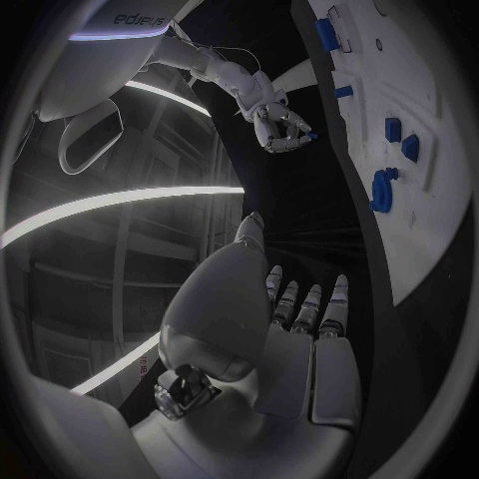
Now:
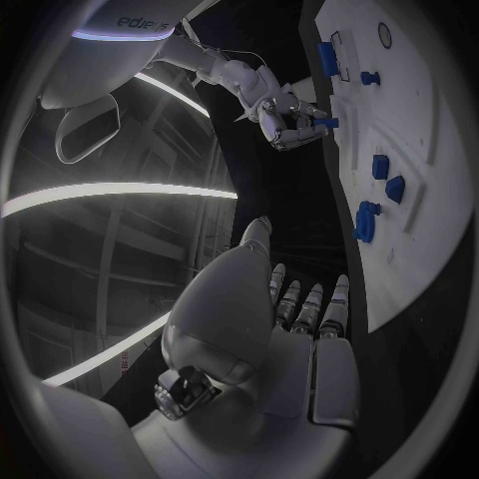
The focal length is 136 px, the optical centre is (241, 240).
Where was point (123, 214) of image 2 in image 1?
[131, 222]
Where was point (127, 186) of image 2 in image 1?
[133, 193]
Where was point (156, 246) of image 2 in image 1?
[167, 250]
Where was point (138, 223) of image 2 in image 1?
[147, 229]
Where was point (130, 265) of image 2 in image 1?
[142, 272]
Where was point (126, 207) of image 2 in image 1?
[134, 215]
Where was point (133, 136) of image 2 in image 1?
[134, 145]
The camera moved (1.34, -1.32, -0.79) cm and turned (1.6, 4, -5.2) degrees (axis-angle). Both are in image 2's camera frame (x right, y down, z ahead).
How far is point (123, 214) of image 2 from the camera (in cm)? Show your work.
In image 1: (131, 222)
Lens distortion: too large to triangulate
Depth by eye ≈ 152.5 cm
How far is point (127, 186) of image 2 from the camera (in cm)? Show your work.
In image 1: (133, 193)
Lens distortion: too large to triangulate
Depth by eye ≈ 100.2 cm
